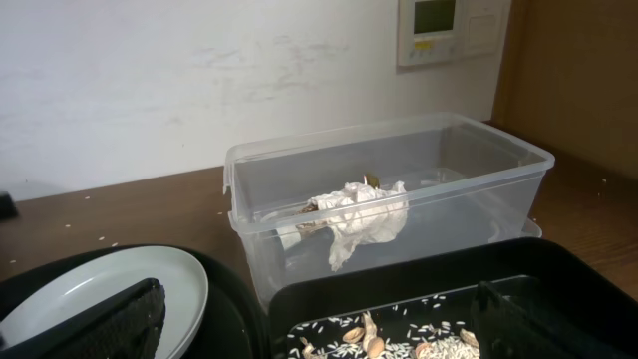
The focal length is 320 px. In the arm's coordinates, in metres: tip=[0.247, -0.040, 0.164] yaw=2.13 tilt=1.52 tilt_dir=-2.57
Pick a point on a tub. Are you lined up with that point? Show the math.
Tub: pixel (478, 150)
Where the gripper would land if it went straight down: below the picture
Gap right in the picture ~ 0.202 m
Gap up in the picture ~ 0.328 m
Picture right, in the arm's axes = (cos(yaw), sin(yaw)) = (cos(2.13), sin(2.13)) = (-0.531, 0.848)
Picture up, in the arm's axes = (-sin(yaw), cos(yaw)) = (-0.848, -0.531)
Move = gap right * picture right + gap up * picture up = 0.202 * (-0.531, 0.848) + 0.328 * (-0.848, -0.531) = (-0.385, -0.003) m
Target = tip + move = (0.247, -0.040) + (-0.385, -0.003) = (-0.138, -0.043) m
Distance to move = sqrt((-0.385)**2 + (-0.003)**2) = 0.385 m
Lined up (within 0.02 m)? 0.385 >= 0.02, so no
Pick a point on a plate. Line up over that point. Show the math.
Plate: pixel (90, 293)
Where the gripper would land if it went straight down: below the picture
Gap right in the picture ~ -0.254 m
Gap up in the picture ~ 0.169 m
Picture right, in the arm's axes = (cos(yaw), sin(yaw)) = (cos(2.13), sin(2.13)) = (-0.531, 0.848)
Picture up, in the arm's axes = (-sin(yaw), cos(yaw)) = (-0.848, -0.531)
Move = gap right * picture right + gap up * picture up = -0.254 * (-0.531, 0.848) + 0.169 * (-0.848, -0.531) = (-0.008, -0.305) m
Target = tip + move = (0.247, -0.040) + (-0.008, -0.305) = (0.239, -0.345) m
Distance to move = sqrt((-0.008)**2 + (-0.305)**2) = 0.305 m
Lined up before the move (within 0.02 m)? 0.305 >= 0.02, so no
